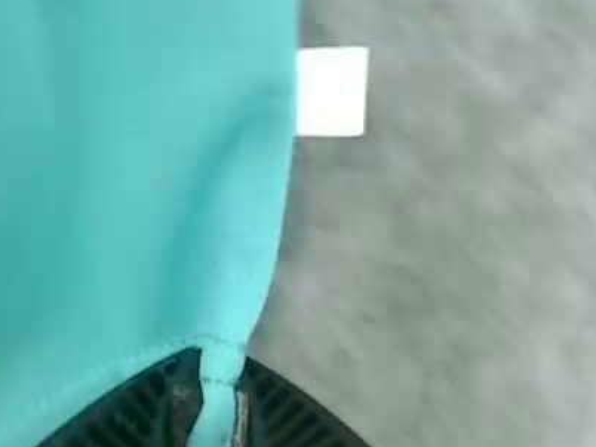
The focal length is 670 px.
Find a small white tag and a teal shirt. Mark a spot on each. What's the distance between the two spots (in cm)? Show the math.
Small white tag: pixel (329, 89), depth ~ 12.0 cm
Teal shirt: pixel (24, 174), depth ~ 11.3 cm
Offset in the image plane ~ 5.5 cm
Depth offset = 12.0 - 11.3 = 0.7 cm
Distance = sqrt(offset in the image plane**2 + depth offset**2) = sqrt(5.5**2 + 0.7**2) = 5.5 cm
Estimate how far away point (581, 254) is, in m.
0.141
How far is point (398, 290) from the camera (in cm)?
13.5
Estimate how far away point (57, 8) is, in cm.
10.6
